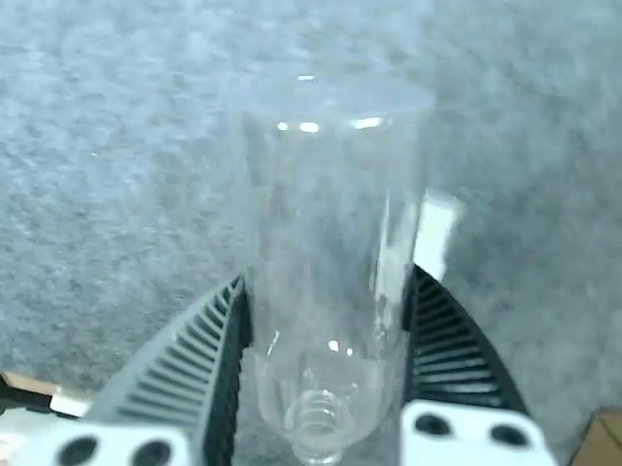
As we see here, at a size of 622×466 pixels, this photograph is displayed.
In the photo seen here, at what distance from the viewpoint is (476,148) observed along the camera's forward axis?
14.8 centimetres

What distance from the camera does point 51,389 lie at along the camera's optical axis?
8.59 inches

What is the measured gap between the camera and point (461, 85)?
139mm

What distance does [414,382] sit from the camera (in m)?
0.09

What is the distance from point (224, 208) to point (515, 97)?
10.5 centimetres

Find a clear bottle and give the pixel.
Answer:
(331, 194)

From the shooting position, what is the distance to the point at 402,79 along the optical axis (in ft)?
0.45

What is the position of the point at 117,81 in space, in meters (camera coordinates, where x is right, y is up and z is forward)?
(-0.062, 0.050, 0.142)

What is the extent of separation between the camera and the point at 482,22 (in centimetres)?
13.0

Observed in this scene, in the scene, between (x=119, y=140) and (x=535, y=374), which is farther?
(x=535, y=374)

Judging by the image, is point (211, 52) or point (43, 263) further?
point (43, 263)

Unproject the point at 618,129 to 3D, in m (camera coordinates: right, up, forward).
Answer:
(0.101, 0.035, 0.144)

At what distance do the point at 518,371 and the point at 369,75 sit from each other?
0.15 m

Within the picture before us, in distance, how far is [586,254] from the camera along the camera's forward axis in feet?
0.55

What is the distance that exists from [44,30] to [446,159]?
0.14 meters

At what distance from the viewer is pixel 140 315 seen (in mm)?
190

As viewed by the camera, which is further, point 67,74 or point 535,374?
point 535,374

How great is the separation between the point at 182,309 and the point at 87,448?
4.60 inches
